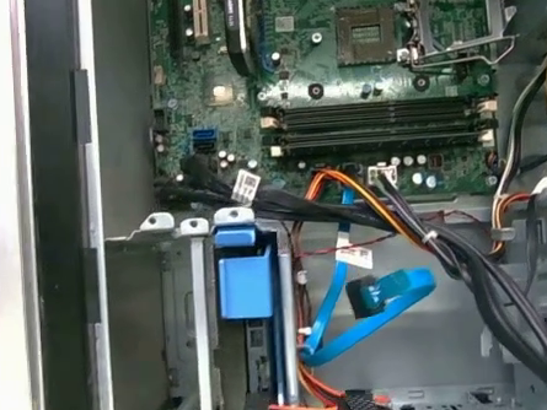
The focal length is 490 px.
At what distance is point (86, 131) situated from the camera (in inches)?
8.16

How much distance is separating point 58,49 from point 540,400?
0.335 meters

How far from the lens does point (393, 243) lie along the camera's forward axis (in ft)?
1.189

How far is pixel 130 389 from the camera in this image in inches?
10.80

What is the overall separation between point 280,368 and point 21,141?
0.296m

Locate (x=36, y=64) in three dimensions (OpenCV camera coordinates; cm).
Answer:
(-9.9, -5.8, 20.5)

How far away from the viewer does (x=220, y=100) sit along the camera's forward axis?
14.14 inches

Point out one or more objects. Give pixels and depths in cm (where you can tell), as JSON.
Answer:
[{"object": "disk", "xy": [250, 279], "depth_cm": 21.0}, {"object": "flat blue cable", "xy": [375, 303]}]

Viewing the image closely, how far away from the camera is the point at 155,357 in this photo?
332 millimetres

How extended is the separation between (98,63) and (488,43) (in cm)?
24.6

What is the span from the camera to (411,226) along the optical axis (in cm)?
28.9

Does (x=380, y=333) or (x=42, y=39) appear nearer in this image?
(x=42, y=39)

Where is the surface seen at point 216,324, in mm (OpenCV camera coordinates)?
(-25, 53, 214)

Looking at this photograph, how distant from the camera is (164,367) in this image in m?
0.350

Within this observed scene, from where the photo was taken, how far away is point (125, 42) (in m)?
0.311

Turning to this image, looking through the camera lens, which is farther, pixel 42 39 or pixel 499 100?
pixel 499 100

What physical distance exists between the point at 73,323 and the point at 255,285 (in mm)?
77

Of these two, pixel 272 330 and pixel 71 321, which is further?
pixel 272 330
